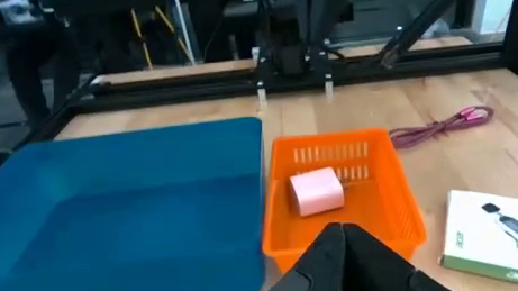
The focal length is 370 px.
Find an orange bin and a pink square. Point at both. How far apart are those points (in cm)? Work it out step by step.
Orange bin: pixel (381, 215), depth ≈ 33.9 cm
Pink square: pixel (315, 188), depth ≈ 34.1 cm
Difference across the image ≈ 6.7 cm
Depth difference = 34.1 - 33.9 = 0.2 cm
Distance = sqrt(difference across the image^2 + depth difference^2) = sqrt(6.7^2 + 0.2^2) = 6.7 cm
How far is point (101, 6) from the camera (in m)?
0.793
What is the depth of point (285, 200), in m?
0.344
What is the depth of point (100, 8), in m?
0.795
